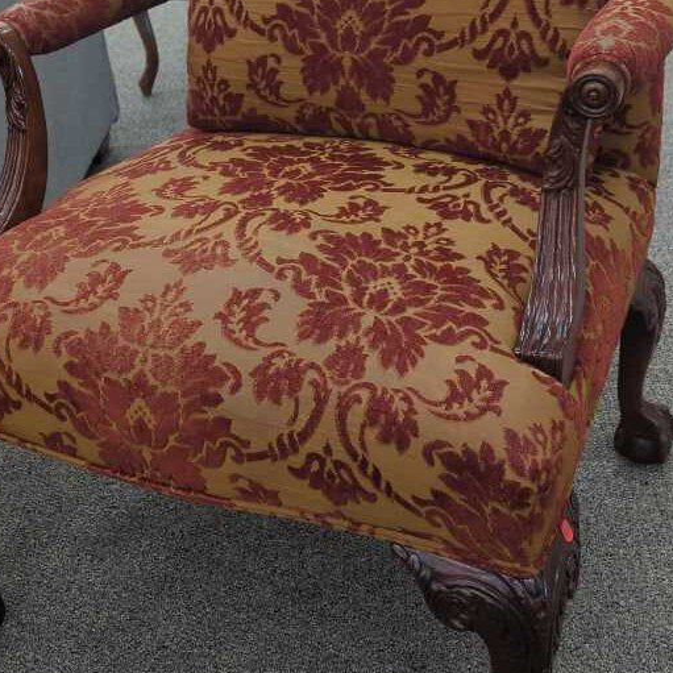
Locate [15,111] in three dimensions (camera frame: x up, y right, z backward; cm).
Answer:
(23, -33, -120)

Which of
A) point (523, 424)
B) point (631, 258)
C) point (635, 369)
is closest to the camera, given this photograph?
point (523, 424)

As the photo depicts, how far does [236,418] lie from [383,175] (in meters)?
0.33

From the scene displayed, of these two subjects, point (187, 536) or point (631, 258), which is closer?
point (631, 258)

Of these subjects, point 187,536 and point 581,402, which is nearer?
point 581,402

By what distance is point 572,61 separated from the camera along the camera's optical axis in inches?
36.9

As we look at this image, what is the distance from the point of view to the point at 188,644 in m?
1.27

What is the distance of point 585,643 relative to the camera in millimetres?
1236

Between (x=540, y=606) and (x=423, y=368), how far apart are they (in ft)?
0.67

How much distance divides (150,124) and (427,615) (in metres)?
1.44

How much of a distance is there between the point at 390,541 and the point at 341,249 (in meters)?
0.25

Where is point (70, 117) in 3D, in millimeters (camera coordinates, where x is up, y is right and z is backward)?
(376, -458, -1987)

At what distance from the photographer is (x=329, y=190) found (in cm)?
114

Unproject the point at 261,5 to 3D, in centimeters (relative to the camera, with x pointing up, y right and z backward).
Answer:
(36, -8, -124)

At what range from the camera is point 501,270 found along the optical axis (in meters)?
1.01

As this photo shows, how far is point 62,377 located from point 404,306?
0.30 metres

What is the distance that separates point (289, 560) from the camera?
53.4 inches

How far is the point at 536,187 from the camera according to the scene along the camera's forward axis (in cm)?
115

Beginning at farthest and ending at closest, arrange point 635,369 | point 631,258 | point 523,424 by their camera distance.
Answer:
point 635,369, point 631,258, point 523,424

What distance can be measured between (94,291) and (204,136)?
355mm

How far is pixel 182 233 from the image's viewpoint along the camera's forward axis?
3.52ft

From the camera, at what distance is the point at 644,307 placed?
52.2 inches

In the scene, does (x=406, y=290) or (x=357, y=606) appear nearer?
(x=406, y=290)
